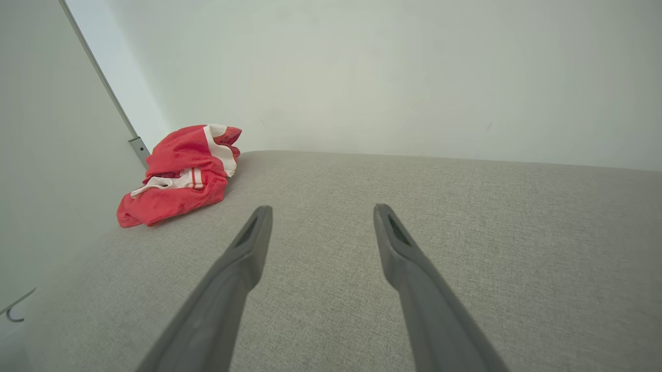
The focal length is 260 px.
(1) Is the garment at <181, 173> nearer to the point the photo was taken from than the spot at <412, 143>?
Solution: Yes
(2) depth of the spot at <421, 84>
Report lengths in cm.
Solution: ~48.8 centimetres
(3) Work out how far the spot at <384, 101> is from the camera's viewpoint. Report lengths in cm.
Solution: ~53.9 centimetres
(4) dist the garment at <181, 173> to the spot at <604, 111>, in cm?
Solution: ~68.0 centimetres
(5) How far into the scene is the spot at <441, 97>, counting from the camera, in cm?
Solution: ~48.1 centimetres
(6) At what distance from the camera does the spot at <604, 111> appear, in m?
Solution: ~0.372 metres
